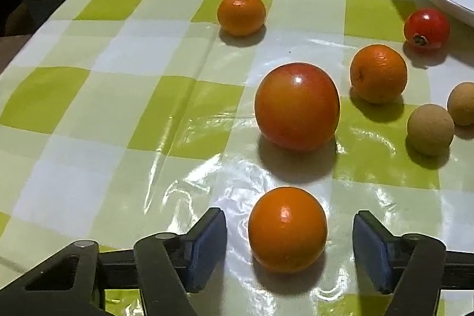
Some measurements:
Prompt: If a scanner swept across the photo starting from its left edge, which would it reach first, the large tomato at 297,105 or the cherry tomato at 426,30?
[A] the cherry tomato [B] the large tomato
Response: B

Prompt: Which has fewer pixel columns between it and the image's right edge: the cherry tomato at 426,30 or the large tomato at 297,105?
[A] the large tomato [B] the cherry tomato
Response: B

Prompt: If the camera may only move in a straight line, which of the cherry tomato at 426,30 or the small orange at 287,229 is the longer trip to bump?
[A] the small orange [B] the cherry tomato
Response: B

